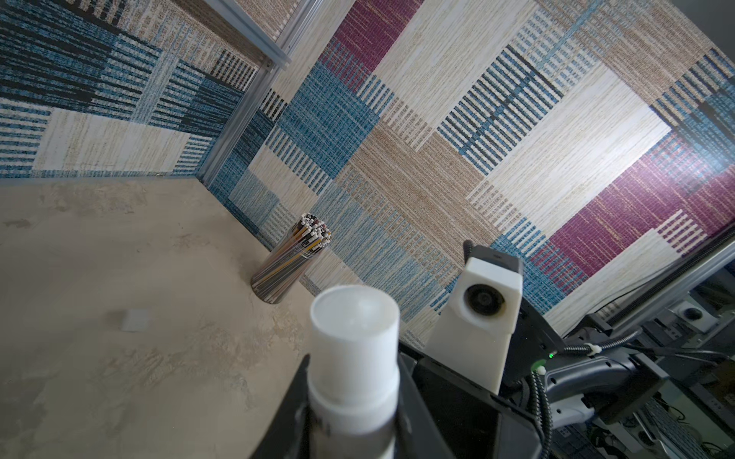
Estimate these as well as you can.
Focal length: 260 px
Work out how far the white glue stick at <354, 349> is from the point at <418, 400>. I need it in centimetres. -> 2.6
Camera distance of the white glue stick at <354, 349>? I need it in centimetres. -> 6.2
Where along the depth axis is the point at <369, 413>, counting from the camera? I need it in centimetres. -> 6.5
Work out how far the point at <418, 400> is from the camera's viewpoint. I need it in centimetres. -> 7.0
I need to know which of the point at <234, 167> and the point at <134, 219> is farther from the camera. -> point at <234, 167>
Depth of the point at <82, 80> minus depth of the point at <357, 409>? I need it in centimetres. -> 32.9
Measure how far the point at <346, 150> and the point at <234, 167> are from each other. I need it in centimetres. -> 33.6
For this image, determine the depth of the point at <346, 150>. I need it in centimetres. -> 67.4
